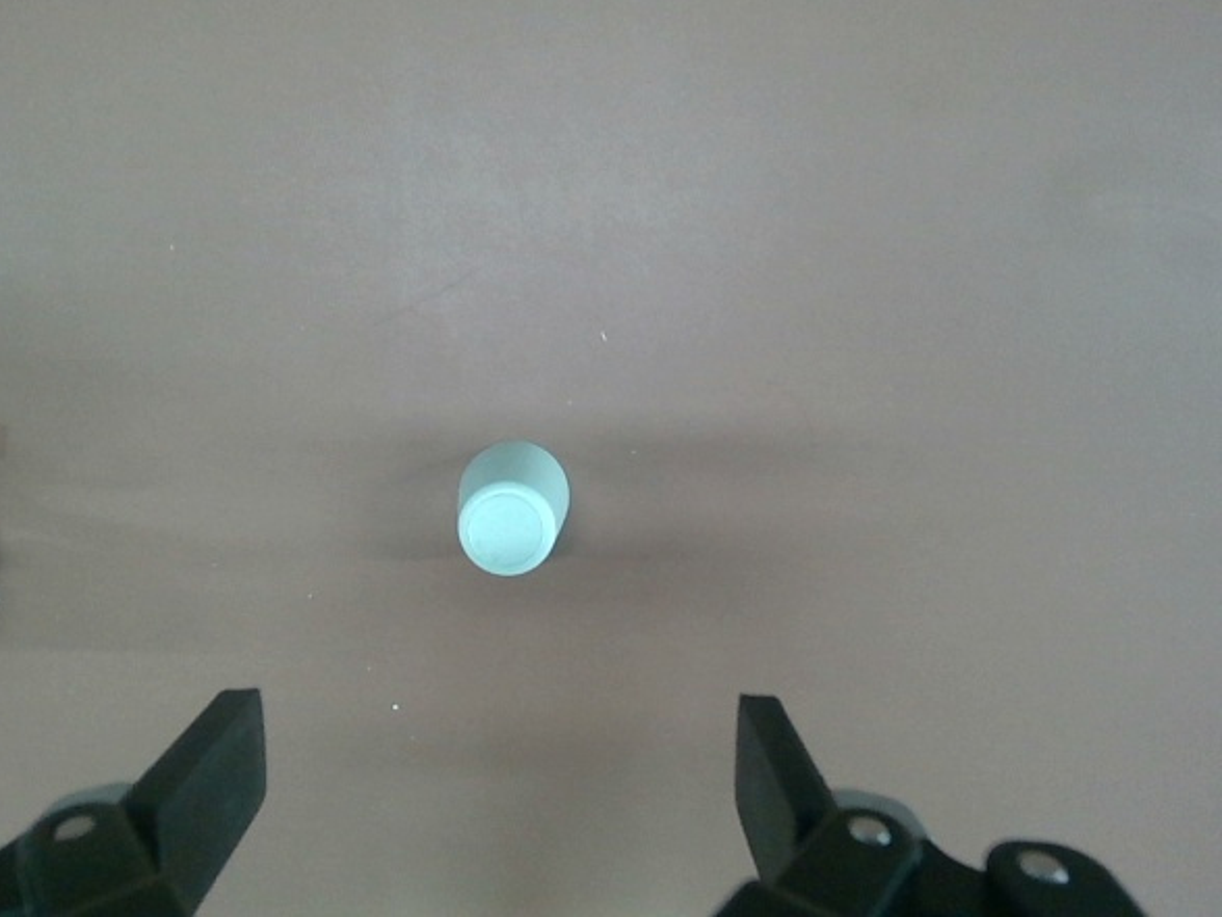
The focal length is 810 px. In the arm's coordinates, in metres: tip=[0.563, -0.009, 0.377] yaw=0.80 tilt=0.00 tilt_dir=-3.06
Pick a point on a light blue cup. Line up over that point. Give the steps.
Light blue cup: pixel (512, 485)
Where the gripper would land: (541, 447)
Gap right in the image ≈ -0.016 m
Gap up in the image ≈ -0.011 m
Image right, in the arm's axes = (cos(yaw), sin(yaw)) = (cos(0.80), sin(0.80)) = (0.697, 0.717)
Image up, in the arm's axes = (-sin(yaw), cos(yaw)) = (-0.717, 0.697)
Move = gap right * image right + gap up * image up = -0.016 * (0.697, 0.717) + (-0.011) * (-0.717, 0.697) = (-0.003, -0.019) m
New position = tip + move = (0.563, -0.009) + (-0.003, -0.019) = (0.560, -0.028) m
Distance to move = sqrt((-0.003)^2 + (-0.019)^2) = 0.019 m
Lined up to begin with (within 0.02 m)? 0.019 < 0.02, so yes
